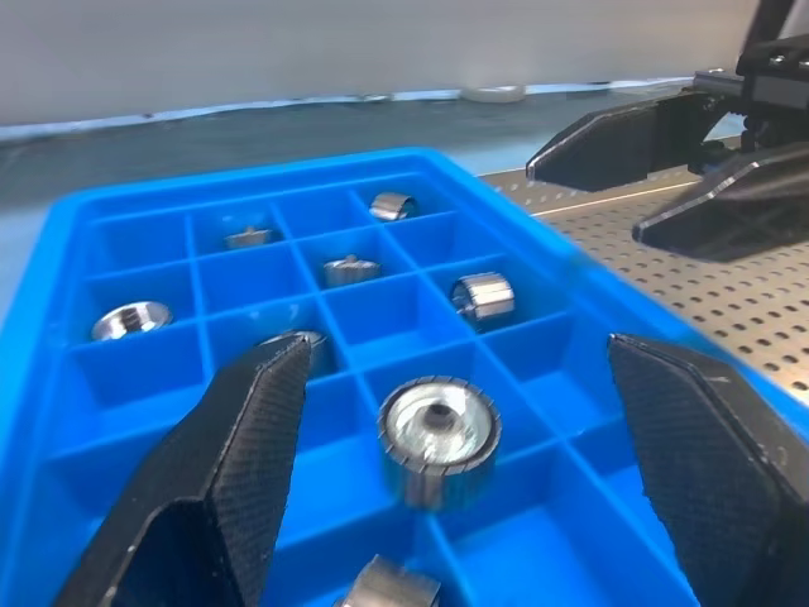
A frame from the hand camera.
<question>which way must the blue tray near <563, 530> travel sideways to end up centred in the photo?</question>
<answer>Left</answer>
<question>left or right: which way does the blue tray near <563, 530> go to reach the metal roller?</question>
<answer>Left</answer>
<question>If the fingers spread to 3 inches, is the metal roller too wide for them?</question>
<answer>No</answer>
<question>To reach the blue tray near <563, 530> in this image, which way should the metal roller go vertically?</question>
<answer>Down</answer>
